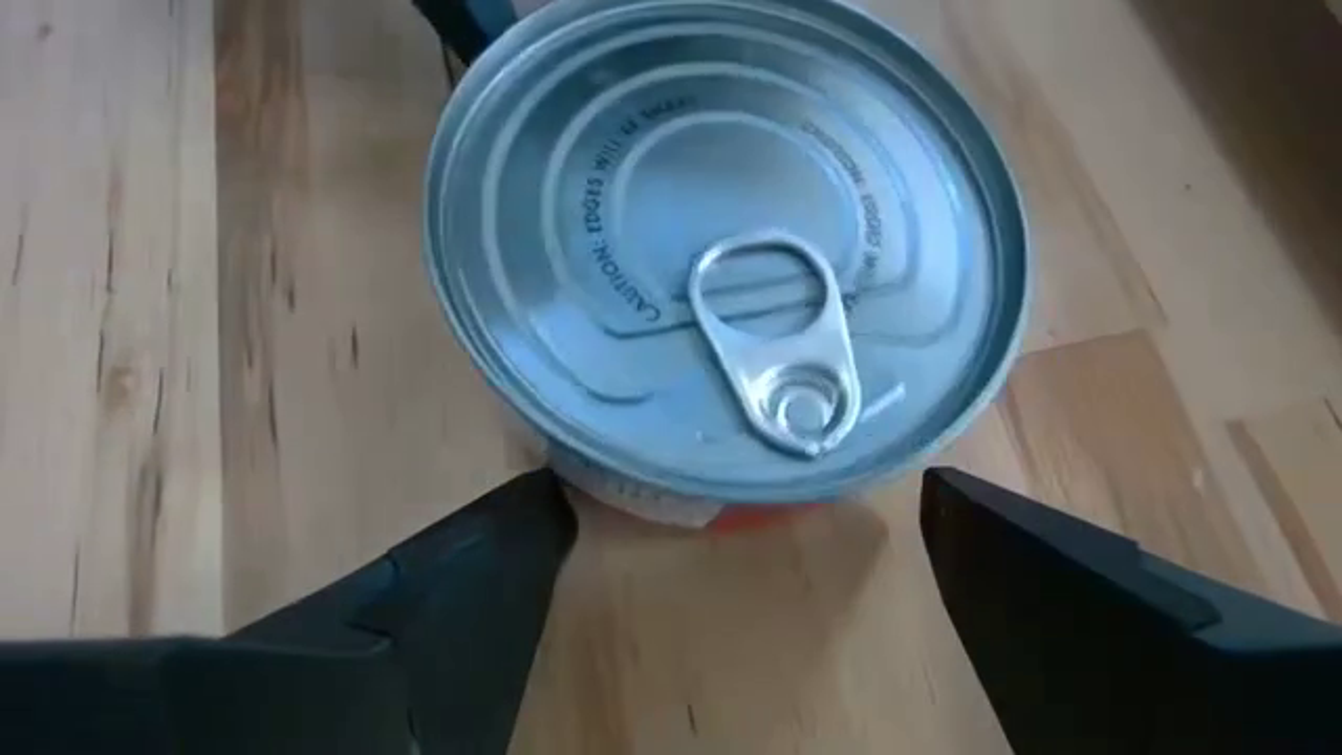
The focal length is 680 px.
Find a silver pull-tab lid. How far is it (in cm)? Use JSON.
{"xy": [789, 374], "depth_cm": 8.6}
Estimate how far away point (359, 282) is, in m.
0.115
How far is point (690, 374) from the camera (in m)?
0.087
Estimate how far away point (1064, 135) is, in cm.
14.3
